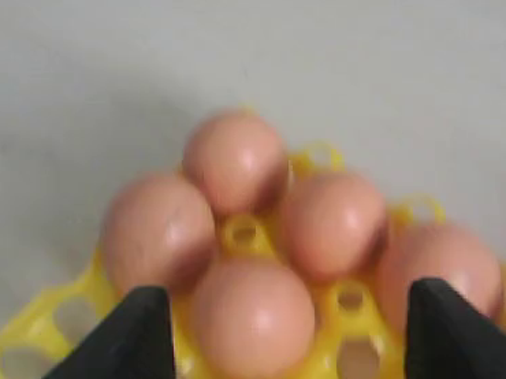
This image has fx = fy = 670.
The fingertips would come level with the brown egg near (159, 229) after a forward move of 10.0 cm.
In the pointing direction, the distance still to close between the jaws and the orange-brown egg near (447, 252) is 9.0 cm.
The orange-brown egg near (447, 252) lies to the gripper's right.
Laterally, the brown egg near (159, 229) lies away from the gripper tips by 4.0 cm left.
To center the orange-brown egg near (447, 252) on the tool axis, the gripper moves 5.4 cm right and 3.5 cm down.
